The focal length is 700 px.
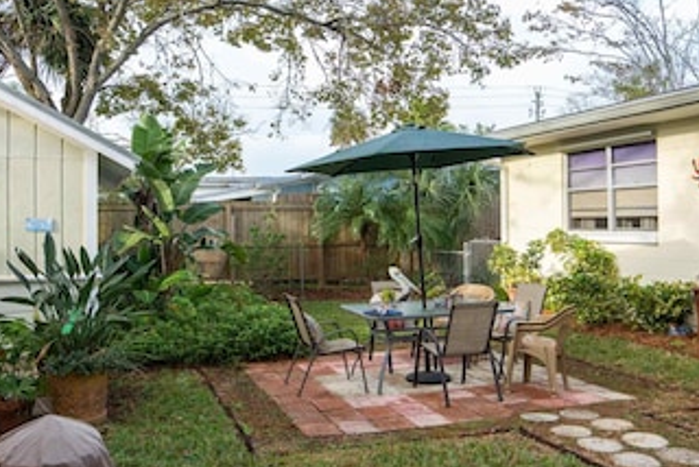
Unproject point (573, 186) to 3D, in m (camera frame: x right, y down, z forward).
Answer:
(3.47, -0.73, 11.47)

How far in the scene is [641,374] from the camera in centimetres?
741

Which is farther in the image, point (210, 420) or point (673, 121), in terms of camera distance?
point (673, 121)

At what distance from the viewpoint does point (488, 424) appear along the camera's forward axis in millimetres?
5538

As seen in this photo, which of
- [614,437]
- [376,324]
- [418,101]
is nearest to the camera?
[614,437]

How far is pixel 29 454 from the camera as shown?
334 cm

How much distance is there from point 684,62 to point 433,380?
66.7 feet

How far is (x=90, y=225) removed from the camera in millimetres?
8084

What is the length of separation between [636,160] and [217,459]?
7972 millimetres

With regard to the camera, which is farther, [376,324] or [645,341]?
[645,341]

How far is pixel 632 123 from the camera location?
9.96 m

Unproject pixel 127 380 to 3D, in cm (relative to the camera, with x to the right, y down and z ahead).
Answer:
(-227, 150, 695)

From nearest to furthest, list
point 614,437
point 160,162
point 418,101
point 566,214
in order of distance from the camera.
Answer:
point 614,437
point 160,162
point 566,214
point 418,101

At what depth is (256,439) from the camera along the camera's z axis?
16.7 feet

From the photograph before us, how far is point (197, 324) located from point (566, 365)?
4154 millimetres

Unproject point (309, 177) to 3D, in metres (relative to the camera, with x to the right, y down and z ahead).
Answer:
(-1.26, -1.65, 20.98)

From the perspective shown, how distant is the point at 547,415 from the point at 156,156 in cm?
568

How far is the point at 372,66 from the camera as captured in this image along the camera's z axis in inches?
584

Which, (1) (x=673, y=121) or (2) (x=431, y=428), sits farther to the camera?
(1) (x=673, y=121)

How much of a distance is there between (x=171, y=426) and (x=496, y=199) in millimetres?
11267

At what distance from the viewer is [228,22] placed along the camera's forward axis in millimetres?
15325

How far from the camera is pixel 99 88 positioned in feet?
47.9

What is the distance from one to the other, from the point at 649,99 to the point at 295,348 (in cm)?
534
